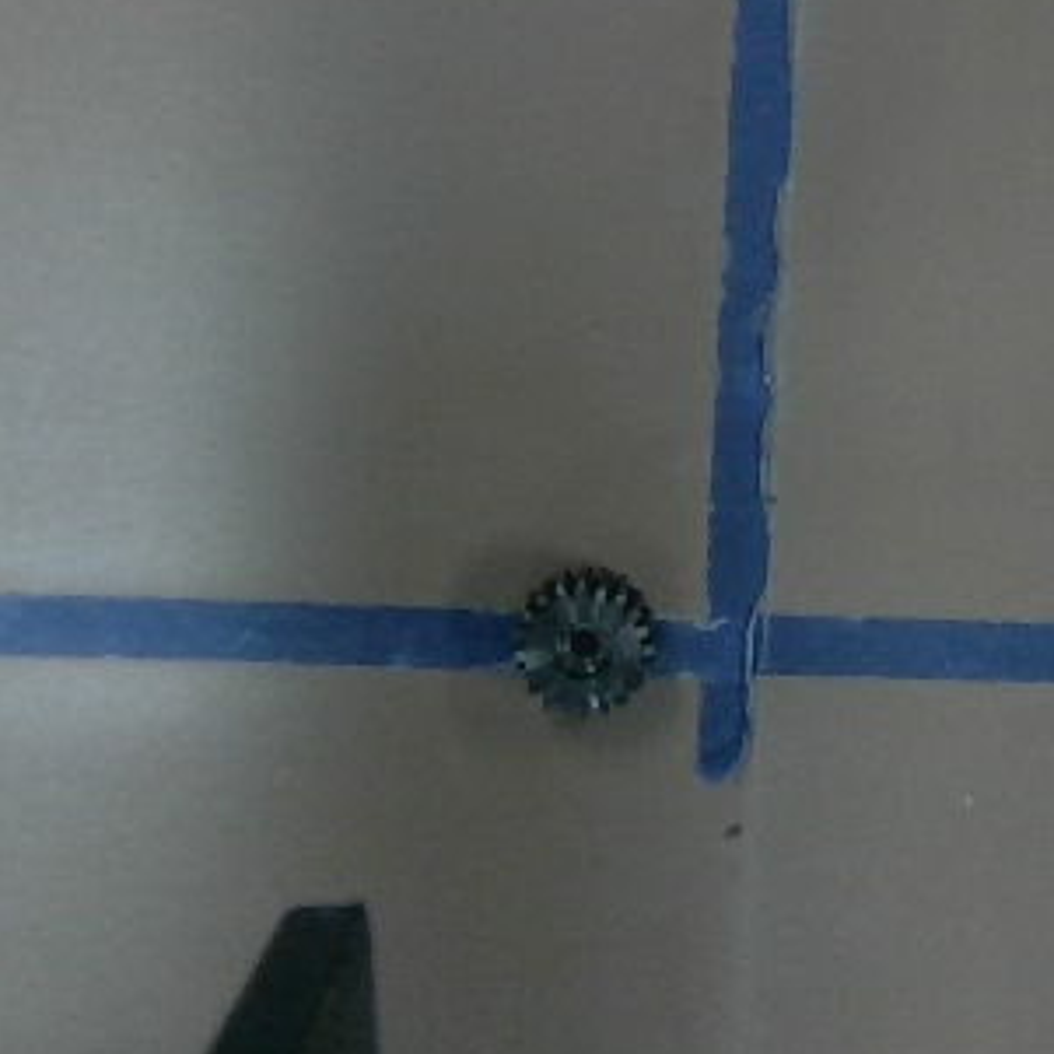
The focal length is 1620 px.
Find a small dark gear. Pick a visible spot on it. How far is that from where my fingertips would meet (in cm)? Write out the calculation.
Where the fingertips would meet: pixel (856, 930), depth ≈ 16.0 cm
Small dark gear: pixel (586, 625), depth ≈ 25.2 cm
Ahead = object depth - fingertip depth = 25.2 - 16.0 = 9.2 cm
Right of the fingertips ≈ -3.5 cm
Down from the fingertips ≈ -1.4 cm
Straight-line distance = √(ahead² + right² + down²) = √(9.2² + (-3.5)² + (-1.4)²) = 9.9 cm
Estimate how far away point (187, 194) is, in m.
0.245
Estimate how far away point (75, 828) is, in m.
0.256
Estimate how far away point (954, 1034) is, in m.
0.264
